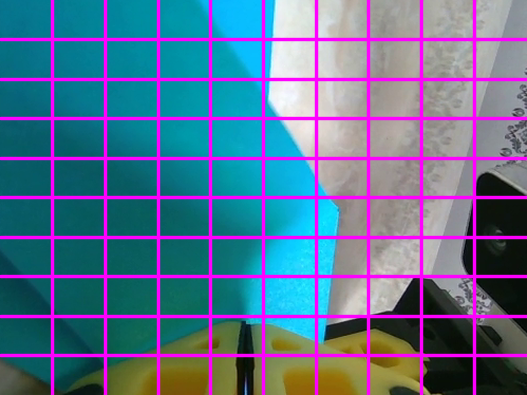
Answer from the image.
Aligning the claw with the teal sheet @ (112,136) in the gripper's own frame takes 2cm left and 5cm up.
